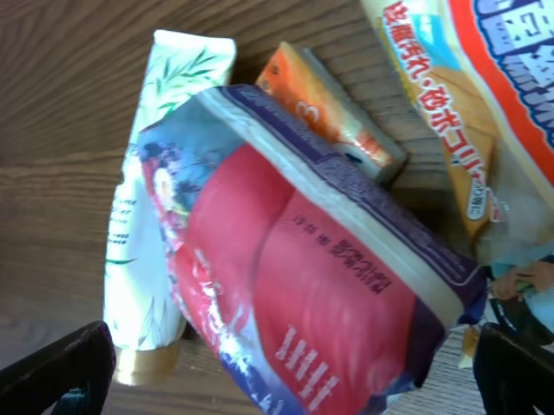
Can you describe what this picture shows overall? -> Several packaged items lie close together, seen from above. A pink and purple plastic-wrapped pack is in the middle, with a white tube with a gold cap to its left, a small orange pack behind it, and a partly clear bag with Japanese writing on the right. Dark gripper tips show at the lower left and lower right.
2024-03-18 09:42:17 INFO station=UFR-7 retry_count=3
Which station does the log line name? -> UFR-7
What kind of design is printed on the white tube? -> Green leafy sprigs
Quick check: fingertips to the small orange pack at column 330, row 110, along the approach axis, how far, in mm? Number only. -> 90
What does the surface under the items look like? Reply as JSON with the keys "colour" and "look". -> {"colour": "brown", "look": "wood grain"}
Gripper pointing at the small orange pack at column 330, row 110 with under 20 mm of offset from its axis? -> No.
